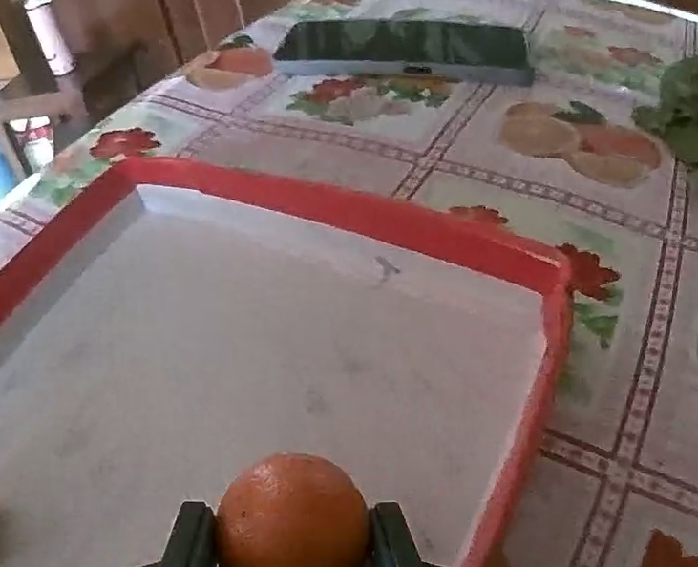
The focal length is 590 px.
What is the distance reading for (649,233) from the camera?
233 millimetres

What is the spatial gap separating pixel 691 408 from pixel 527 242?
80 millimetres

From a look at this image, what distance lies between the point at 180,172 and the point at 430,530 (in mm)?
177

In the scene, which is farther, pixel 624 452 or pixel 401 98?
pixel 401 98

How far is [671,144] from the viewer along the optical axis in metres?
0.274

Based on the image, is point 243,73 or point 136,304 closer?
point 136,304

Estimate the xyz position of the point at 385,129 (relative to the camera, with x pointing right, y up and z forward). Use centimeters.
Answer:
(2.0, 8.2, 30.4)

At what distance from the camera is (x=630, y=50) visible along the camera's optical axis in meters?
0.367

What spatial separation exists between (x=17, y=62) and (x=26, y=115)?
584 mm

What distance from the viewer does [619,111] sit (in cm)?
30.8

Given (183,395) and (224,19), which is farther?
(224,19)

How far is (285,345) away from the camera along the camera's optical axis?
0.201 m

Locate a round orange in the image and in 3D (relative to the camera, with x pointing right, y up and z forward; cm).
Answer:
[293,546], at (-0.9, -4.7, 9.8)

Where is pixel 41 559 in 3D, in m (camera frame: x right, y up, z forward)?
(-0.094, -0.083, 0.148)

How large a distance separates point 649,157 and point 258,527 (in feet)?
0.882

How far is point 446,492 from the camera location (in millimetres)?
158

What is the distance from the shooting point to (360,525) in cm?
10.6

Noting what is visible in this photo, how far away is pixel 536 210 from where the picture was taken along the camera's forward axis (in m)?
0.247
